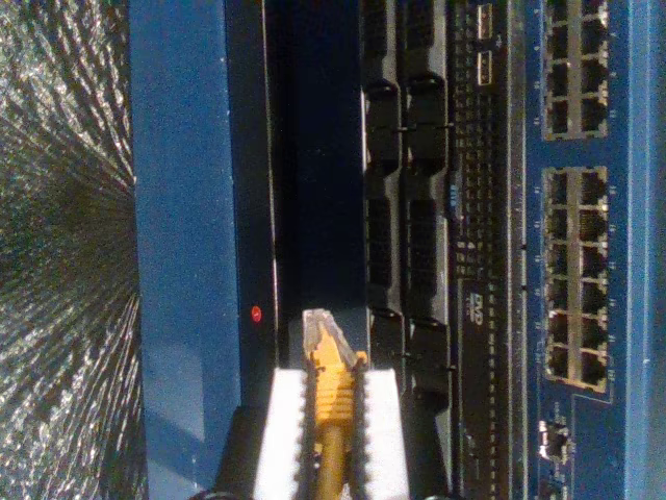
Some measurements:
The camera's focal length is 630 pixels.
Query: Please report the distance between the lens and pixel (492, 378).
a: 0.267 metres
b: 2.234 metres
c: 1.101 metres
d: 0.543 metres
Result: a
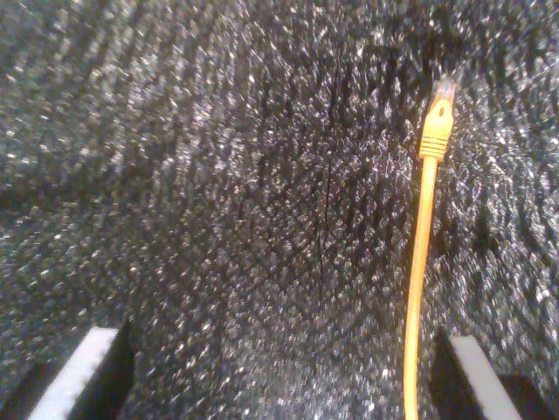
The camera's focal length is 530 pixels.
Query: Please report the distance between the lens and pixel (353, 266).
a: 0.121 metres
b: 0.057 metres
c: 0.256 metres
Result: c
